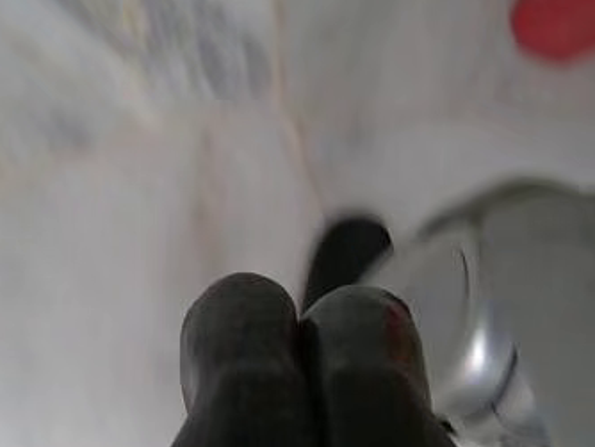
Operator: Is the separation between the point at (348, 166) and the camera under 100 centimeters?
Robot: Yes.
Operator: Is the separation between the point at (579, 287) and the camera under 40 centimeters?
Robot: Yes.
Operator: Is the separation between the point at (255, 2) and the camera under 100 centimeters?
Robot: Yes.
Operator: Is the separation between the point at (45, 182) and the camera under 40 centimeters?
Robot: No.
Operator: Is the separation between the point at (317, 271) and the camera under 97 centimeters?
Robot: Yes.
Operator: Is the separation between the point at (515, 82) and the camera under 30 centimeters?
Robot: No.
